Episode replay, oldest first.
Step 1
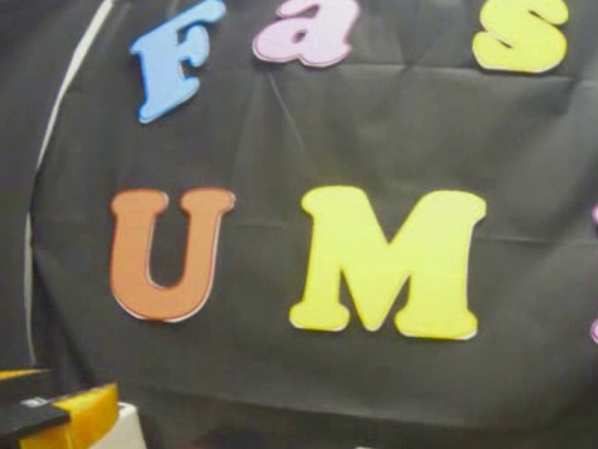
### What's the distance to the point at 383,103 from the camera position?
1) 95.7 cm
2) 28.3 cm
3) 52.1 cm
1

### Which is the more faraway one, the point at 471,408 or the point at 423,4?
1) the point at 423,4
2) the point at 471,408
1

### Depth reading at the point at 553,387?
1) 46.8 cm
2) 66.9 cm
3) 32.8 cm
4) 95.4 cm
2

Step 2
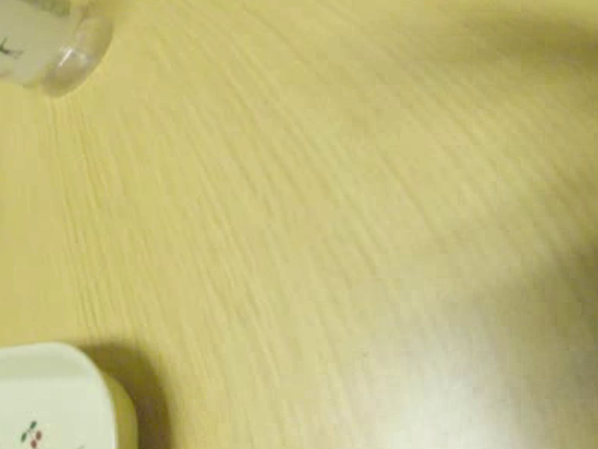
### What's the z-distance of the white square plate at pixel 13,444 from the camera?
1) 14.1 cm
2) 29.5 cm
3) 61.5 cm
1

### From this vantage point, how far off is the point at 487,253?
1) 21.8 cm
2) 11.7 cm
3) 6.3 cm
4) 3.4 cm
2

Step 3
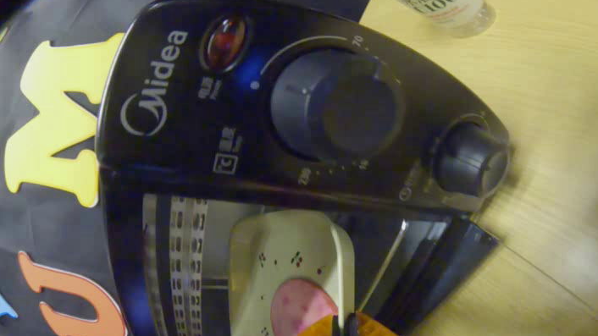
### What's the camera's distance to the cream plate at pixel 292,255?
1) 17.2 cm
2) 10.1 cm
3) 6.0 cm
1

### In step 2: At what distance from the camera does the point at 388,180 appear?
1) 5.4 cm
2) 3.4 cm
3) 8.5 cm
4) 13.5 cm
4

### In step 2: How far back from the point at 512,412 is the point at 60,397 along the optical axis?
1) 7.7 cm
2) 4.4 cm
2

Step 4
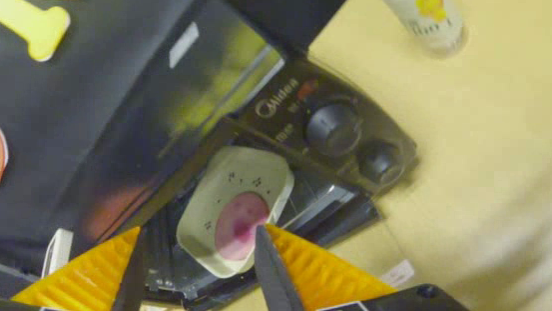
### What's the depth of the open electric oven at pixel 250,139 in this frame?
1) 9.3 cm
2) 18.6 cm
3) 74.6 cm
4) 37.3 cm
2

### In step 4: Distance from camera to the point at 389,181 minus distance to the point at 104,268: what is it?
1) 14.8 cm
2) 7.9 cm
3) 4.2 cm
1

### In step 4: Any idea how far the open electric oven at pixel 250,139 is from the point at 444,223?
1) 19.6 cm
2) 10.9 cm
1

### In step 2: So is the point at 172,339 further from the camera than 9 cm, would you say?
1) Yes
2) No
1

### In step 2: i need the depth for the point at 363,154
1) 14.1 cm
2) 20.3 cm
1

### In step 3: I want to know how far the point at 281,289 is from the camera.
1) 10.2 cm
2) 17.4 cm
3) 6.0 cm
2

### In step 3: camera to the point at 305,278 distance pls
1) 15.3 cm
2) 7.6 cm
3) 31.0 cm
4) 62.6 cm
1

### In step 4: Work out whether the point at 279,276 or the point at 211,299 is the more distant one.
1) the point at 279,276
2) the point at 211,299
2

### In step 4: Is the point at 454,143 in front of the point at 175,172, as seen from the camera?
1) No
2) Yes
1

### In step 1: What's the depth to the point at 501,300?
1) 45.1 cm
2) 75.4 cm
2

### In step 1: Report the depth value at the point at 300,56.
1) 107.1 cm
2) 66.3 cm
1

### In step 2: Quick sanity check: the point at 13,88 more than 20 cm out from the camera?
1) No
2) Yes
2

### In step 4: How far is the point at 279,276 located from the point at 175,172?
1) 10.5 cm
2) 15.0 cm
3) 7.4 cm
1

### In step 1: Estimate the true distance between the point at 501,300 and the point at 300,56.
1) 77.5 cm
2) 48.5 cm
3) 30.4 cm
1

